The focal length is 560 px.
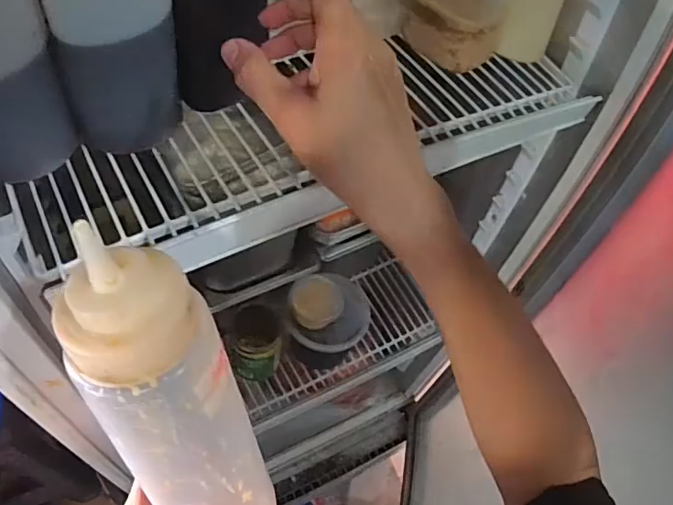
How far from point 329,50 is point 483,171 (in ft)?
1.555

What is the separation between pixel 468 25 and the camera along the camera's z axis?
43.8 cm

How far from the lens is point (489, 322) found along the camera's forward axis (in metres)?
0.283

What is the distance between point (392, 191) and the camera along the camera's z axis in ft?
0.855

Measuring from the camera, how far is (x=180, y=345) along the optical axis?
8.11 inches

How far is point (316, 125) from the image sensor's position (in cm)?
25.6

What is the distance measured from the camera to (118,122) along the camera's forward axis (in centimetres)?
35.6

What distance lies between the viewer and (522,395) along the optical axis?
0.297 metres

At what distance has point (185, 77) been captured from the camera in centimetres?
38.0

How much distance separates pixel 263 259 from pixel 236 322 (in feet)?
0.305

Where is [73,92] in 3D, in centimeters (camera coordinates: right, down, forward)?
(-16.5, -11.1, 33.1)

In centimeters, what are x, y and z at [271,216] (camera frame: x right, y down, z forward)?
(-4.1, -2.3, 35.4)

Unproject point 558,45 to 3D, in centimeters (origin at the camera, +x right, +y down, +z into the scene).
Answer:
(23.2, -20.7, 50.5)

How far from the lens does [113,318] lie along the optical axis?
0.189m
